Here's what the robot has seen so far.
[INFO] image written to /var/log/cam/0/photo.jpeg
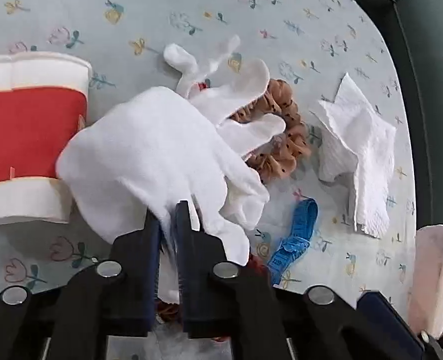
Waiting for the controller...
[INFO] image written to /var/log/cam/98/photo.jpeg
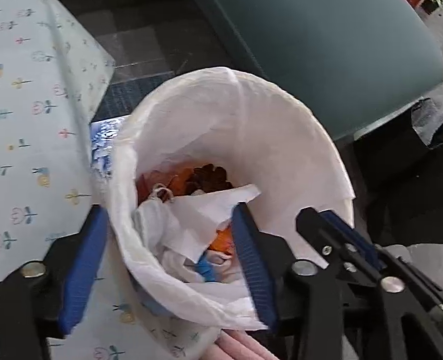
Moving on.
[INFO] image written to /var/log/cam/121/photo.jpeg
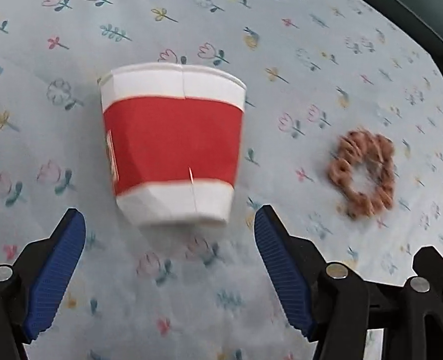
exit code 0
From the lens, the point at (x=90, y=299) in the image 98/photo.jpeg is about 22.4 centimetres away.
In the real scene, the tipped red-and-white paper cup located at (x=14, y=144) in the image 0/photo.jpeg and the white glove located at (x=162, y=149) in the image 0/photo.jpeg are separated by 6.8 centimetres, point to point.
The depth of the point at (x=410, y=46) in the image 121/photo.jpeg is 33.6 centimetres.
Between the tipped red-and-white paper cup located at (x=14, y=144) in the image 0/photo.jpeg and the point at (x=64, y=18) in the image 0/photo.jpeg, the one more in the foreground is the tipped red-and-white paper cup located at (x=14, y=144) in the image 0/photo.jpeg.
